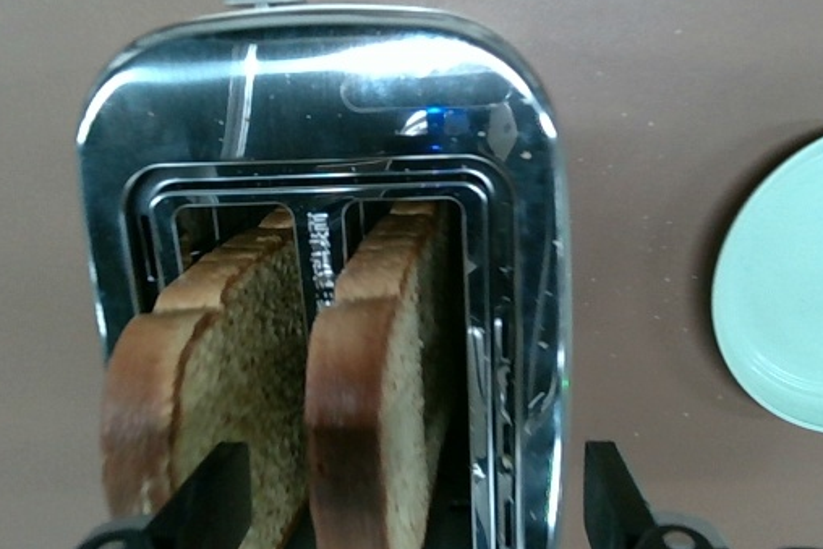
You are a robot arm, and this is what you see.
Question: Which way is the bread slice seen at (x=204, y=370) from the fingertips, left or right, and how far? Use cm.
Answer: Estimate: 5.9 cm left.

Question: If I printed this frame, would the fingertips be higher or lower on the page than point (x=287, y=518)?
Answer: The fingertips are higher in the frame.

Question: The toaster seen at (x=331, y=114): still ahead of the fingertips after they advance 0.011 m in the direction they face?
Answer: yes

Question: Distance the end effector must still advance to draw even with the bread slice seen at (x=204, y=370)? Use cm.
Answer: It's 1.0 cm.

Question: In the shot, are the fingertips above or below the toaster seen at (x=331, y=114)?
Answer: The fingertips appear below the toaster seen at (x=331, y=114) in the shot.

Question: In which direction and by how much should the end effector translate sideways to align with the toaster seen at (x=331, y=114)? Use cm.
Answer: 2.6 cm left to line up with the toaster seen at (x=331, y=114).

